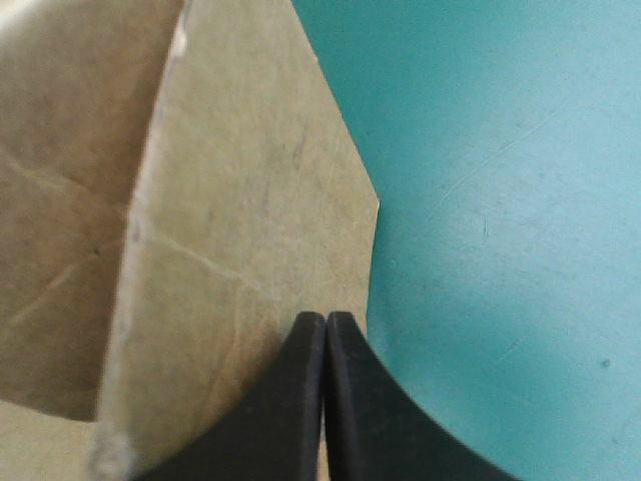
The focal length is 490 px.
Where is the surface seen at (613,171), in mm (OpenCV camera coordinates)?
(133, -21, 227)

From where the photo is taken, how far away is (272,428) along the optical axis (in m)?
0.072

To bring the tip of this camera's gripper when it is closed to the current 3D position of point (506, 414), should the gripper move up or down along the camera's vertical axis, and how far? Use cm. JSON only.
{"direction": "down", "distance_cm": 5.5}

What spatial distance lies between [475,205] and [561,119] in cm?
5.7

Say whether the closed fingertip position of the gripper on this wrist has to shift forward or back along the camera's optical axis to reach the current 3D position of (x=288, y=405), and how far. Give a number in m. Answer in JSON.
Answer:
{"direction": "back", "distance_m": 0.044}

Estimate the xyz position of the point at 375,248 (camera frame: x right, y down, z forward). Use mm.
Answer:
(29, 16, 256)

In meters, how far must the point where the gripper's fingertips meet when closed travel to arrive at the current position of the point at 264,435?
0.054

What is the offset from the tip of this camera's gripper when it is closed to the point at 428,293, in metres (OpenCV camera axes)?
(0.052, 0.005, 0.120)

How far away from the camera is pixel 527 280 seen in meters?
0.229

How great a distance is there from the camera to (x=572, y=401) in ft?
0.703

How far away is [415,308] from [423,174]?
0.223ft

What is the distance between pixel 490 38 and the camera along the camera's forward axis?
0.258 m

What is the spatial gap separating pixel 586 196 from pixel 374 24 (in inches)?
5.70

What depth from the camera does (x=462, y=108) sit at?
0.839ft

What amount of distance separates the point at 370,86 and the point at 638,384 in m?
0.188

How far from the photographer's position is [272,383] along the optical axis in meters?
0.085

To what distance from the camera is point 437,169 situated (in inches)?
9.96

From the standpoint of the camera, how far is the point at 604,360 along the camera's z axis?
0.213 meters

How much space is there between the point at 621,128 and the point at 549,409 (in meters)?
0.131

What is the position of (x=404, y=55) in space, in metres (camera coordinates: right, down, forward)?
(0.046, -0.088, 0.272)

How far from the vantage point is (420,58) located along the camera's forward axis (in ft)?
0.881

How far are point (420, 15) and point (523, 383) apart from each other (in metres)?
0.195
